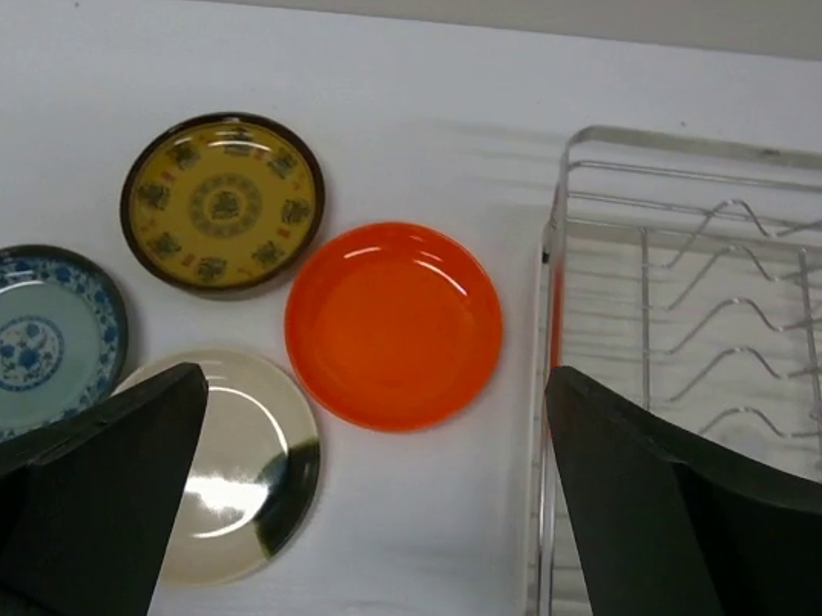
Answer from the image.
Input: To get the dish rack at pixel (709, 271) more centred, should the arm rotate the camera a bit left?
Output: no
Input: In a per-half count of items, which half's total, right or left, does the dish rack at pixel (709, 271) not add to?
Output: left
